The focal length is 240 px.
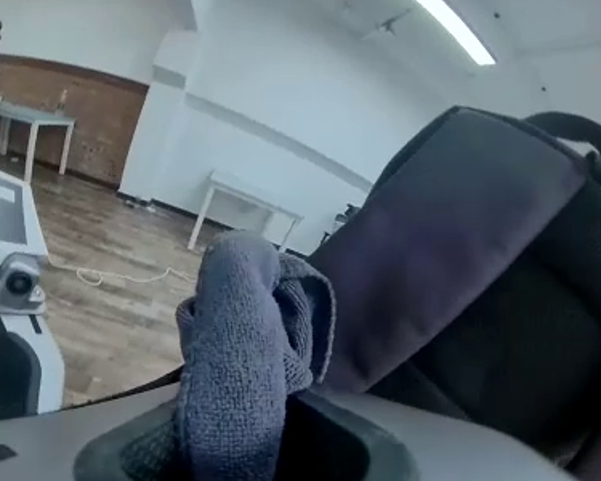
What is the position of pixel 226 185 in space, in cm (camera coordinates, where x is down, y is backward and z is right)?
(-53.0, -218.4, -67.7)

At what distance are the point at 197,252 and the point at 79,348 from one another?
160.4cm

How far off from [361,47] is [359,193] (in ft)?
6.46

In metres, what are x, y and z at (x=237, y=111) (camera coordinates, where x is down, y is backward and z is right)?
(-1.587, -2.726, -0.704)

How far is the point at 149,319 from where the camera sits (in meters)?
1.21

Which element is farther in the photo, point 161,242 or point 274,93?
point 274,93

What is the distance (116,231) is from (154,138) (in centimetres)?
134.7

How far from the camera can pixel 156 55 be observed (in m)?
2.03

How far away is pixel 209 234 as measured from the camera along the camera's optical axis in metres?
2.86

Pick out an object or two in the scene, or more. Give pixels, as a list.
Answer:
- bunched cloth [239, 367]

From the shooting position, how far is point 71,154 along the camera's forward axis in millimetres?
2269

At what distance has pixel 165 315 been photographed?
1.33 m

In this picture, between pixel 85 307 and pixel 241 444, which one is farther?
pixel 85 307

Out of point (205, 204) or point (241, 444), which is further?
point (205, 204)

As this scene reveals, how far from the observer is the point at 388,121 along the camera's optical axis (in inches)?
128.07

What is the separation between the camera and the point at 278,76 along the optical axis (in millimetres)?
2674

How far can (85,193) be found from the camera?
2.17 meters

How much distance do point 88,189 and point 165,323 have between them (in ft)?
7.72
